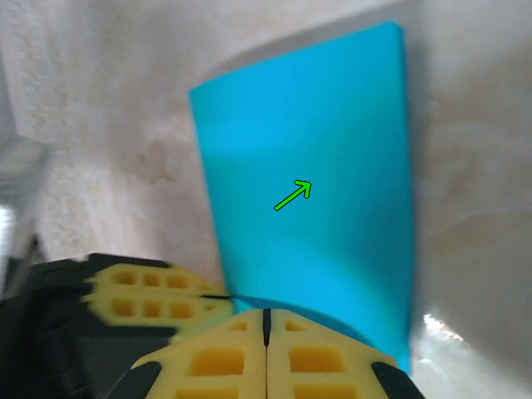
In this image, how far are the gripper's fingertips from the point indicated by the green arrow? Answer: My estimate: 4.8 cm.
